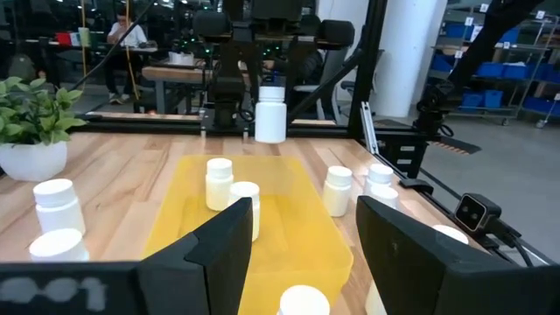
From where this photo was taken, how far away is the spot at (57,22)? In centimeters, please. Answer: The spot at (57,22) sits about 355.3 centimeters away.
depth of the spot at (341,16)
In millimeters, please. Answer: 3612 millimeters or so.
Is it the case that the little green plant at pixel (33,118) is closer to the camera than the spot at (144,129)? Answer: Yes.
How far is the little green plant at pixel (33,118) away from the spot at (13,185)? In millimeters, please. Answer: ~112 millimeters
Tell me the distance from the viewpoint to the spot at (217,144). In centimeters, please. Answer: 67.9 centimeters or so.
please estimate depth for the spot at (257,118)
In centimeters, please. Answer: It's about 36.3 centimeters away.
